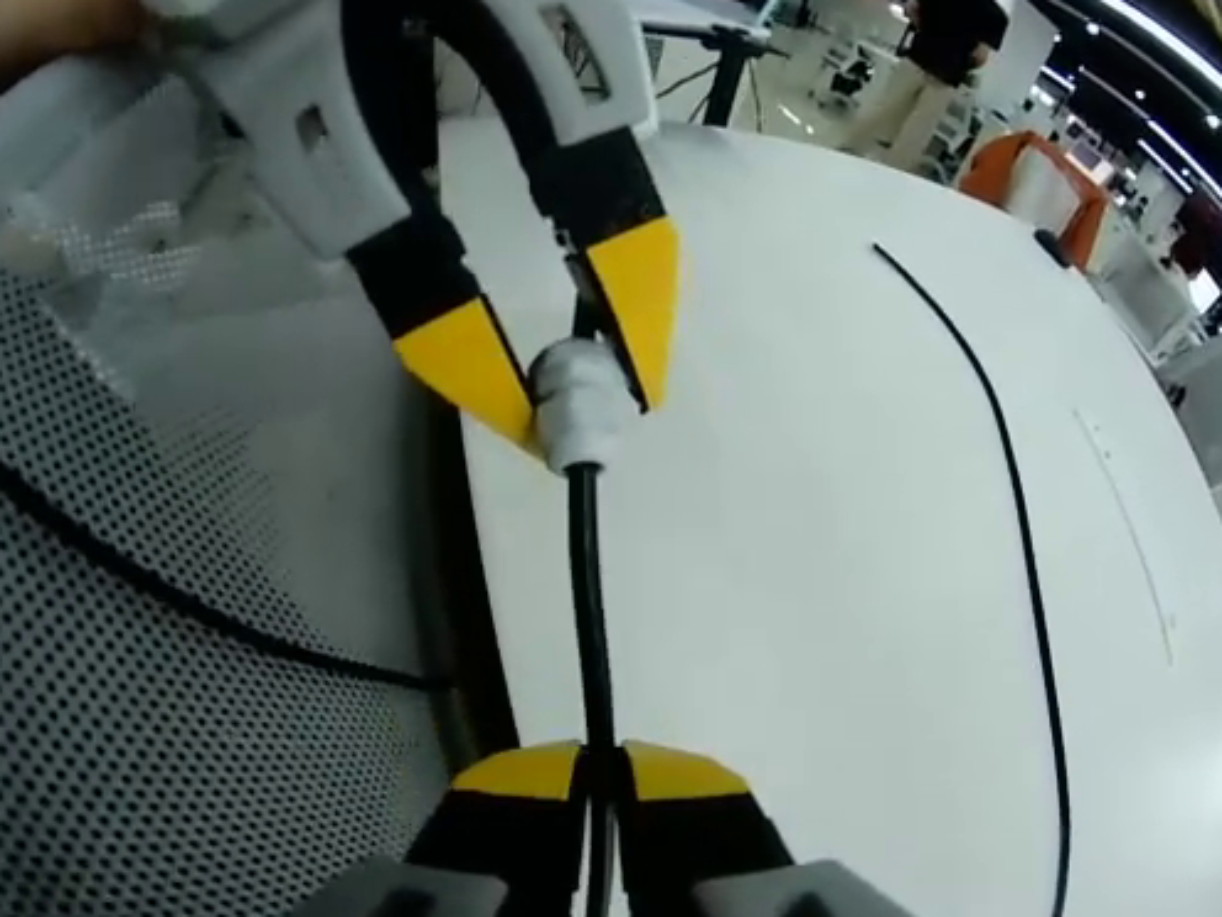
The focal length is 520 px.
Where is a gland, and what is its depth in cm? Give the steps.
Pixel: (572, 403)
Opposite edges: (536, 411), (628, 394)
Size in pixels = sqrt((628 - 536)^2 + (411 - 394)^2) = 94 px
Real size ≈ 2.0 cm
Distance = focal length * real size / size in pixels = 520 * 2.0 / 94 = 11.1 cm
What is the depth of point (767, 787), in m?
0.18
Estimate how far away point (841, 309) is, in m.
0.33
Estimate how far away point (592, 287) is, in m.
0.10
